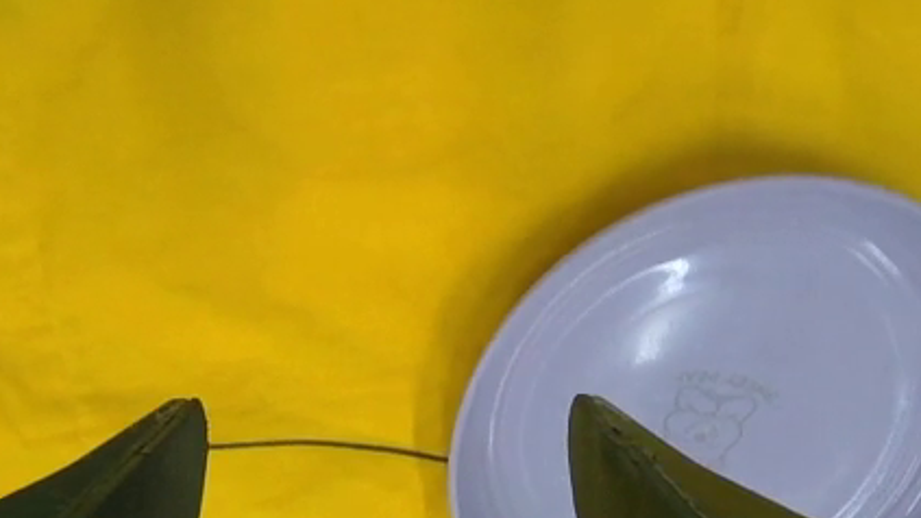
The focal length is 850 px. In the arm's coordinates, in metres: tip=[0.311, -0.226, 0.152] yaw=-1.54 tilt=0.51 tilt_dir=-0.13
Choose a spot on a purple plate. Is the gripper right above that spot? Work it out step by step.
Purple plate: at (806, 329)
Going straight down, the gripper lands at: (353, 220)
Error right in the image ≈ 0.156 m
Error up in the image ≈ -0.042 m
Image right, in the arm's axes = (cos(yaw), sin(yaw)) = (cos(-1.54), sin(-1.54)) = (0.031, -1.000)
Image up, in the arm's axes = (-sin(yaw), cos(yaw)) = (1.000, 0.031)
Move = error right × image right + error up × image up = 0.156 × (0.031, -1.000) + (-0.042) × (1.000, 0.031) = (-0.037, -0.157) m
Target = tip + move = (0.311, -0.226) + (-0.037, -0.157) = (0.274, -0.383) m
Distance to move = √((-0.037)² + (-0.157)²) = 0.161 m
Lined up (within 0.02 m)? 0.161 ≥ 0.02, so no
